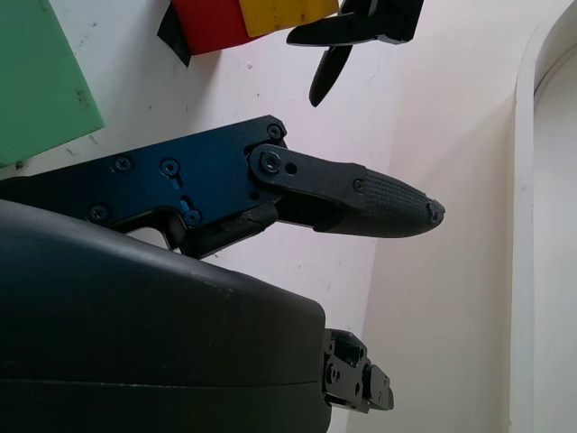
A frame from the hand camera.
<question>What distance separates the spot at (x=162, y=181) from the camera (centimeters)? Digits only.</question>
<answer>8.0</answer>
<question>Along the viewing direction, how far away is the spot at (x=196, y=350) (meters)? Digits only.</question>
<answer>0.064</answer>
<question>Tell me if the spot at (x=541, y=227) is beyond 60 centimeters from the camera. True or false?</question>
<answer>True.</answer>
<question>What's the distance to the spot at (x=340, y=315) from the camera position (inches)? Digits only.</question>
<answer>21.2</answer>
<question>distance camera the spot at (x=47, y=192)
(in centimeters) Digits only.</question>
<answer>7.0</answer>
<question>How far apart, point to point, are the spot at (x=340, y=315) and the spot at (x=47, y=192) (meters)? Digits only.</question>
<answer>0.507</answer>
